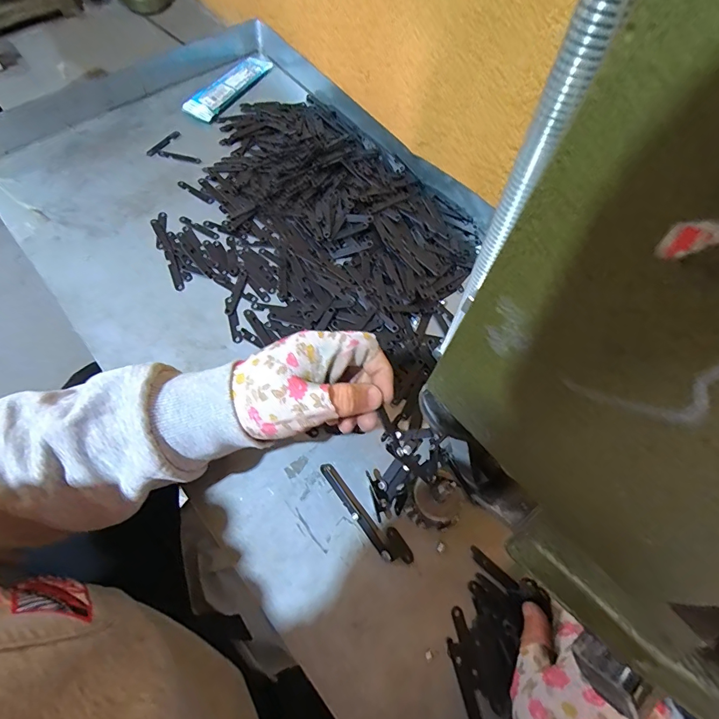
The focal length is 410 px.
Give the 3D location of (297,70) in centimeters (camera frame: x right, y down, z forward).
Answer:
(-8.5, -39.8, 56.9)

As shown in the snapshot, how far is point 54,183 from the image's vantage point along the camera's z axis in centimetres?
46.6

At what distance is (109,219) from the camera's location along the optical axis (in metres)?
0.457

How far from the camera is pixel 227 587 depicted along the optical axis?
547mm

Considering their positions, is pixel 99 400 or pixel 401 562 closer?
pixel 99 400

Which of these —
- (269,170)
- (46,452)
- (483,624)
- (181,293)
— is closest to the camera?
(46,452)

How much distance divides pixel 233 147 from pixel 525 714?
1.936 ft

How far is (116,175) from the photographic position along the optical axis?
0.469 m

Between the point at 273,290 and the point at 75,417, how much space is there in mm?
210

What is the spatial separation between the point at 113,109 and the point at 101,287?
0.889 feet

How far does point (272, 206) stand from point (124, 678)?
1.365 feet

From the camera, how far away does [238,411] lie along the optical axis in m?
0.255

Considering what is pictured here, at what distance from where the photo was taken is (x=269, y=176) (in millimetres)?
473

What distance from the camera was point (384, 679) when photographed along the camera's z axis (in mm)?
285

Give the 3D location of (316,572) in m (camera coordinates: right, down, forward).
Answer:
(-0.033, 0.162, 0.314)

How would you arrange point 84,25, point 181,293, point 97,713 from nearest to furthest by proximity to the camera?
point 97,713 → point 181,293 → point 84,25

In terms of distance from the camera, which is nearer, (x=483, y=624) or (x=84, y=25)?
(x=483, y=624)

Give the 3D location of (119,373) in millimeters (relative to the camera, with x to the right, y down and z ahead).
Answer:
(-155, 9, 268)

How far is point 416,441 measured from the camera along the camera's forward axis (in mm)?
359

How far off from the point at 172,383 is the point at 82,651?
15.4cm

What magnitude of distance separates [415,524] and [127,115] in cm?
59.4

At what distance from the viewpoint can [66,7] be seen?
1.839 meters

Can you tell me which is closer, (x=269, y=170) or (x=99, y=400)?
(x=99, y=400)
